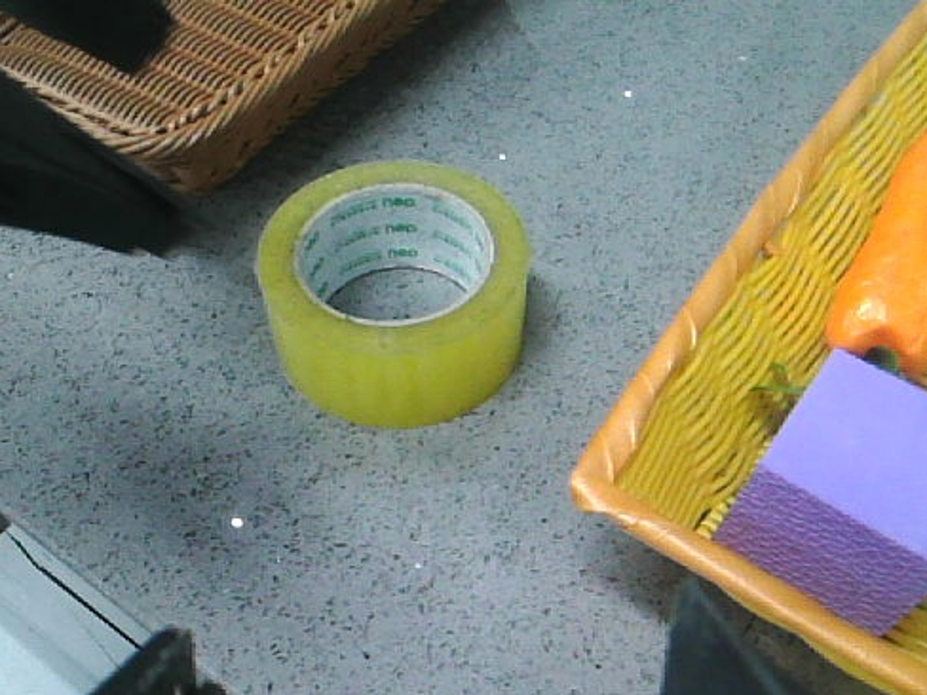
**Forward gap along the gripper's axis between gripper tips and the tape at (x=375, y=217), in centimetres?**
32.3 cm.

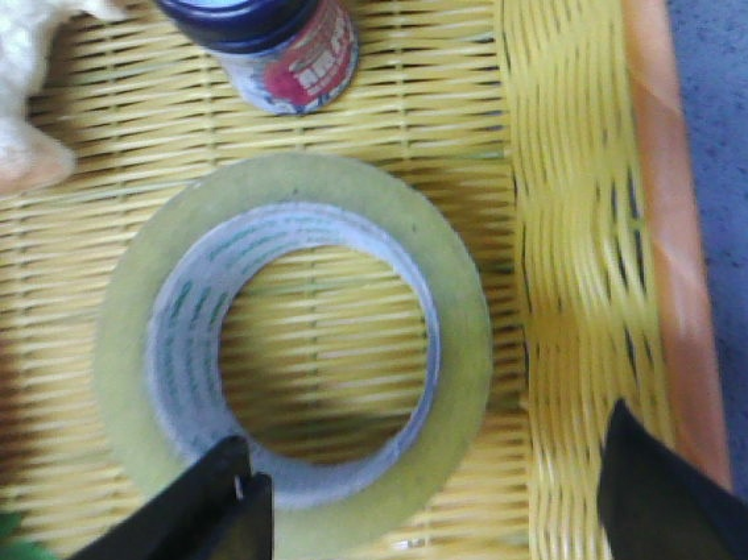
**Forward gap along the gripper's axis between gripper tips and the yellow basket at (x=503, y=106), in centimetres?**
14.7 cm.

